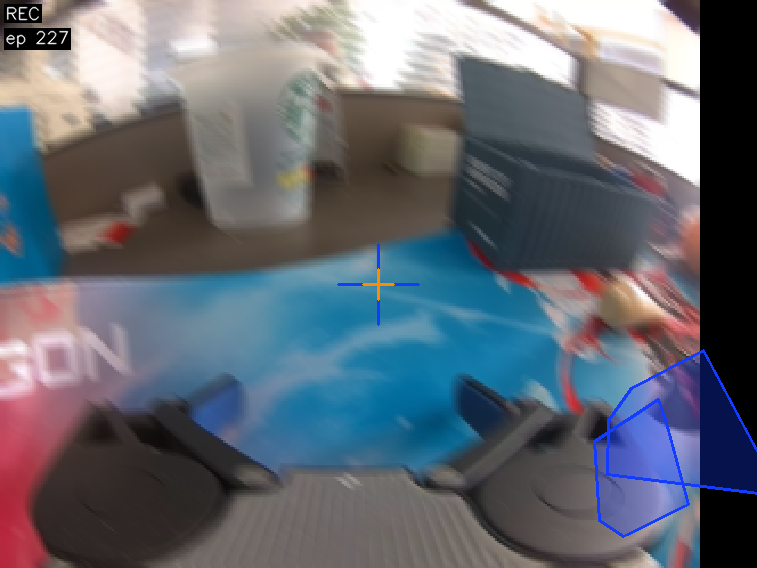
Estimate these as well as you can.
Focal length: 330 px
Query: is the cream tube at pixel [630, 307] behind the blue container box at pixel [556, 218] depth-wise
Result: no
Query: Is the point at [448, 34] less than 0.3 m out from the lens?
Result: no
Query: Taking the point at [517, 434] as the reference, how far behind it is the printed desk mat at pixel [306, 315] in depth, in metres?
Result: 0.135 m
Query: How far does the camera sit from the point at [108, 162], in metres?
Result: 0.329 m
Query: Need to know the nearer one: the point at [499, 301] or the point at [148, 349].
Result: the point at [148, 349]
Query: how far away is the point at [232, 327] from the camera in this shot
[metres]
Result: 0.192 m
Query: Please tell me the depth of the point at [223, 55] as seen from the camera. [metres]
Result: 0.188 m
